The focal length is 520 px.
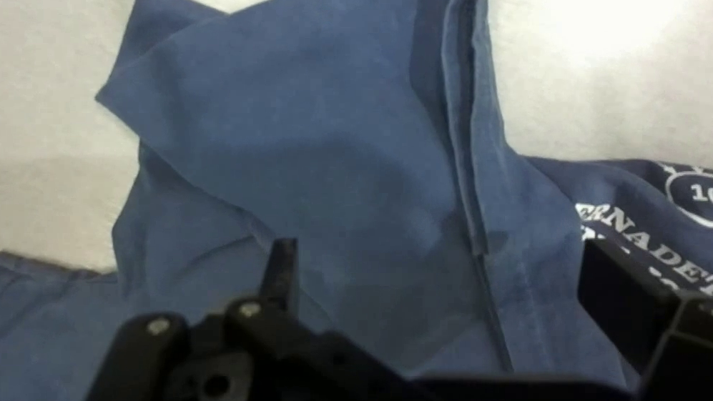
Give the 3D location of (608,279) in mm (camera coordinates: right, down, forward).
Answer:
(68, 21, 146)

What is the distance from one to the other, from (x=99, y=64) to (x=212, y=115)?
2.58 inches

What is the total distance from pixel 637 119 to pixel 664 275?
6.3cm

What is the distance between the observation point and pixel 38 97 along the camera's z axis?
0.765ft

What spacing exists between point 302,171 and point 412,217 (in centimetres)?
4.9

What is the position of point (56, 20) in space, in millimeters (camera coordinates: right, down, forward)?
(-132, -80, 225)

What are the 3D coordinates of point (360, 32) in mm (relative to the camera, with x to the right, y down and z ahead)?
(1, -67, 208)

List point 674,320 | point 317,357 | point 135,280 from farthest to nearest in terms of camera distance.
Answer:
point 135,280 → point 674,320 → point 317,357

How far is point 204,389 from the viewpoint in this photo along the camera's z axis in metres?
0.113

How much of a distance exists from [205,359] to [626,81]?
0.636 feet

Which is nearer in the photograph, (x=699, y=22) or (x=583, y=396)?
(x=583, y=396)

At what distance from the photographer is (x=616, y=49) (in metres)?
0.213

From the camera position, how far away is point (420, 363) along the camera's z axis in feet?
0.744

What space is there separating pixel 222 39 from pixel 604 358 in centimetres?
20.2

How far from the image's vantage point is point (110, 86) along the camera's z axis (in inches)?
8.09

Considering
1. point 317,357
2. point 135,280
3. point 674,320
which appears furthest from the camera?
point 135,280

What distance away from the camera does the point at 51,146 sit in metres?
0.238

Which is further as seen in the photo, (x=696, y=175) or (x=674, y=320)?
(x=696, y=175)

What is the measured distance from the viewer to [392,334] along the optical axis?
0.229 m

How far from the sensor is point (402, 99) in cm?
20.9

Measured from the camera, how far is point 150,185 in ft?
0.756

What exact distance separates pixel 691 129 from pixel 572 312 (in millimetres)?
89
